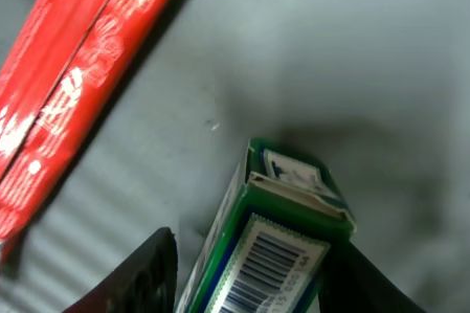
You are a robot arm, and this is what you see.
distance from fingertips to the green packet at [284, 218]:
3.2 centimeters
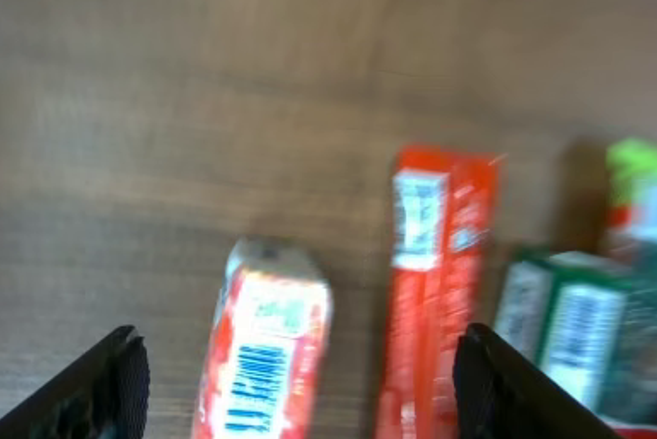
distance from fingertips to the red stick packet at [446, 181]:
11.5 centimeters
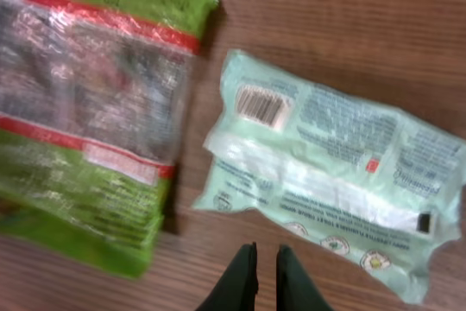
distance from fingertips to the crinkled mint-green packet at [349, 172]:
5.4 centimeters
